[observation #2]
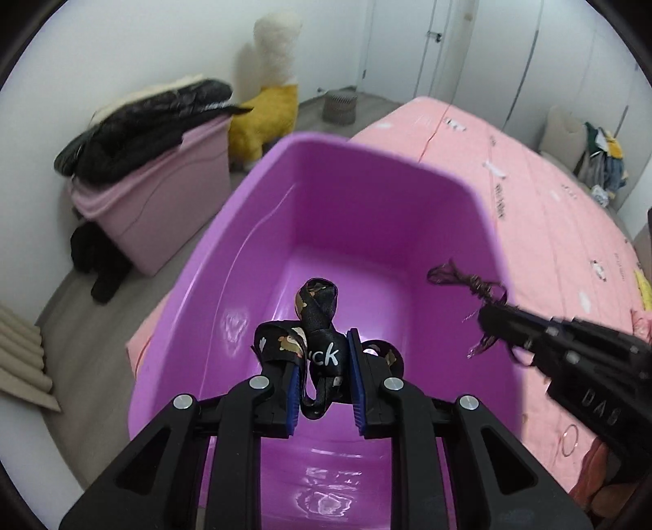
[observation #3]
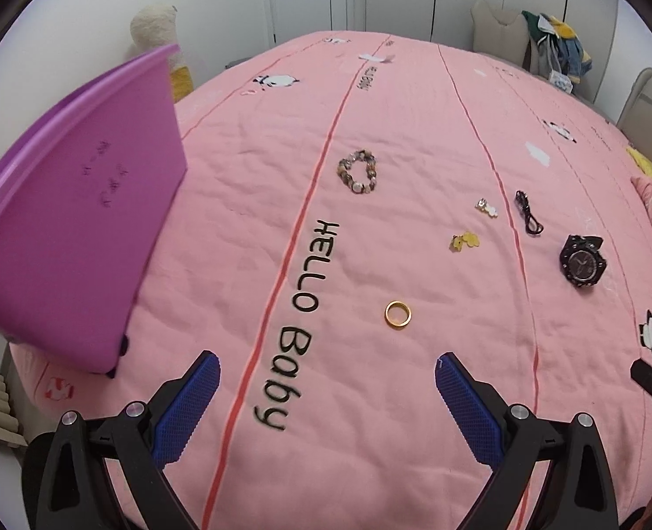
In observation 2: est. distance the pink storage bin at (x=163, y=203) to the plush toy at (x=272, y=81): 1006 mm
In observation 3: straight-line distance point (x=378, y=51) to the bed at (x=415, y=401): 997 mm
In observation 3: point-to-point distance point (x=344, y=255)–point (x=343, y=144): 184 mm
